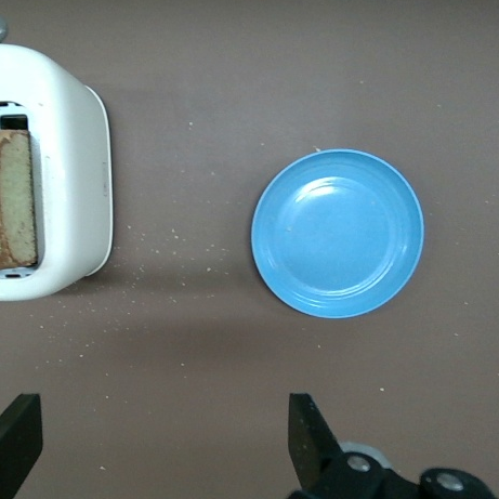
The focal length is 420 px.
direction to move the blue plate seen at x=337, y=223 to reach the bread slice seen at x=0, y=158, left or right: left
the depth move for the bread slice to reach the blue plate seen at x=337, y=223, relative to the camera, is farther
